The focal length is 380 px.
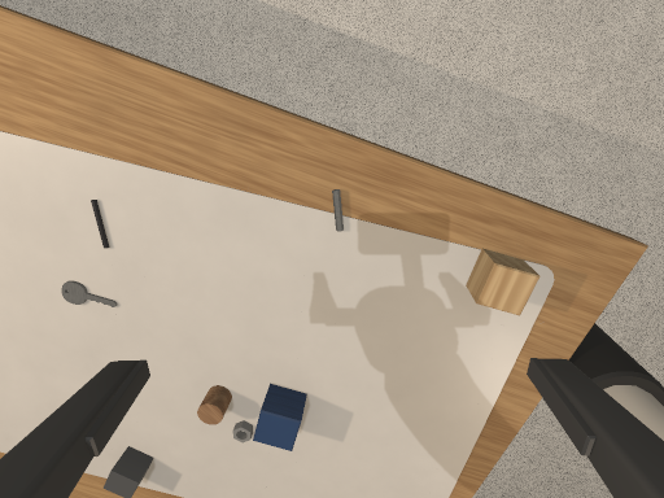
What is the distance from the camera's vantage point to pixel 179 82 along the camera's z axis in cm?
30.4

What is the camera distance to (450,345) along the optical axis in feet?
1.190

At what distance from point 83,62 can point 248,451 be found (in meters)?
0.417

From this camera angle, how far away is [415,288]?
345 millimetres

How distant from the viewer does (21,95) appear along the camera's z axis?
1.043 feet

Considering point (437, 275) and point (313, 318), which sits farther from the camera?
point (313, 318)

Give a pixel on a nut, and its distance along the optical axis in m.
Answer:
[245,433], 0.420 m

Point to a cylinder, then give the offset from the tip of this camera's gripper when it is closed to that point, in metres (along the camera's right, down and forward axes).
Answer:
(214, 405), offset (-0.119, 0.128, 0.286)

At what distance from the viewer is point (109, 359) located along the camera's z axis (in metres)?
0.404

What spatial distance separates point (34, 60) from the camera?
1.008 feet

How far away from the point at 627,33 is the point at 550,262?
988 mm

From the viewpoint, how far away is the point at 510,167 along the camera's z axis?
3.519 ft

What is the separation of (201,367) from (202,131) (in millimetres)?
240

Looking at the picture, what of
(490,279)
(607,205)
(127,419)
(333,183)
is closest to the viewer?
(490,279)

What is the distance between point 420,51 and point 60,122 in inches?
36.00

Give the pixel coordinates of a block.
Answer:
(127,472)

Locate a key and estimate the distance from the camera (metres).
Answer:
(82, 295), 0.375 metres

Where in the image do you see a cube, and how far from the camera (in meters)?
[502,282], 0.297 meters

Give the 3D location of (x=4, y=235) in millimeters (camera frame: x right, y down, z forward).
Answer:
(-316, -13, 363)

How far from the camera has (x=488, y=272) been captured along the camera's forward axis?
0.300 meters

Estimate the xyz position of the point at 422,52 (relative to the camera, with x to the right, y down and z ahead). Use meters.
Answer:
(0.237, -0.518, 0.993)

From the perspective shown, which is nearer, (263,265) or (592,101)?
(263,265)
